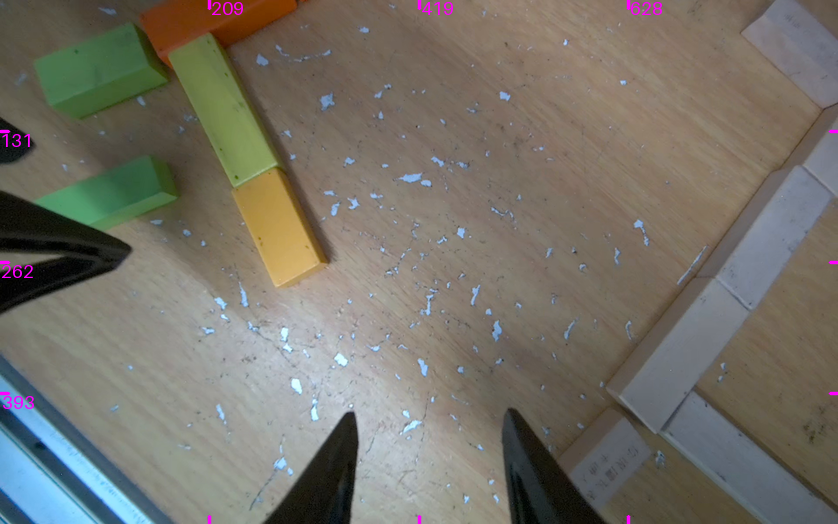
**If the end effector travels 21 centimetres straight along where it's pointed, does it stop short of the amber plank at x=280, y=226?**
No.

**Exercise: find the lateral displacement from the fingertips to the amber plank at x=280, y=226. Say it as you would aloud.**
Eight centimetres to the left.

